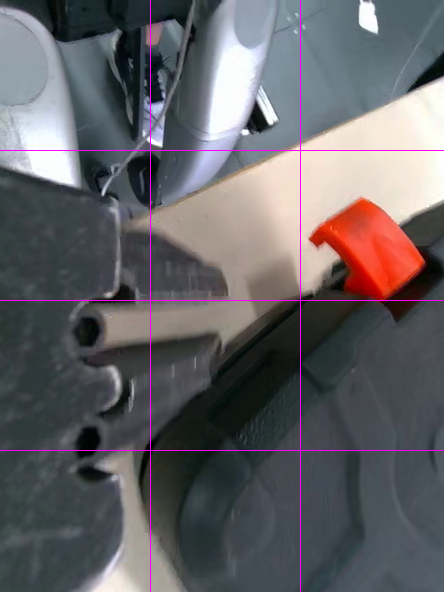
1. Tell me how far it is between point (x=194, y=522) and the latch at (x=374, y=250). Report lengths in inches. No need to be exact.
around 4 in
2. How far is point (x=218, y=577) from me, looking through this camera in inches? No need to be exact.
around 4 in
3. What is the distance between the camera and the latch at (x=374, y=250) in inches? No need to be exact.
around 5 in
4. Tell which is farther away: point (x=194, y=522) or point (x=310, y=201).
point (x=310, y=201)
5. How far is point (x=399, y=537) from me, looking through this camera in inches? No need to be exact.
around 5 in
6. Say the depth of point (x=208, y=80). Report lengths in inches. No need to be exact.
around 16 in
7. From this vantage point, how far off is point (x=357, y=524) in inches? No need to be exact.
around 5 in
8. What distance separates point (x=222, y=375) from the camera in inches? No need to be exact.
around 6 in
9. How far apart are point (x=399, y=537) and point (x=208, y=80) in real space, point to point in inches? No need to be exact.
around 17 in
